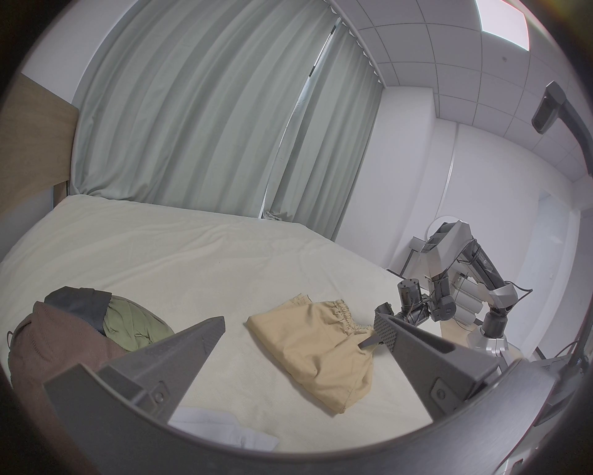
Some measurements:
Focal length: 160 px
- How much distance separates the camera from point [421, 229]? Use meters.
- About 2.078 meters from the camera.
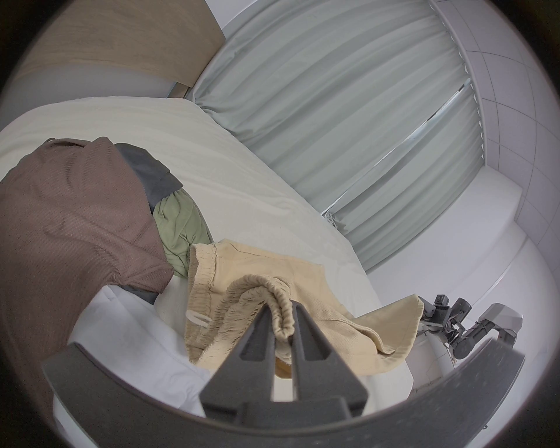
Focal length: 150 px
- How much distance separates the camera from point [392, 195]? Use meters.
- About 1.285 meters from the camera.
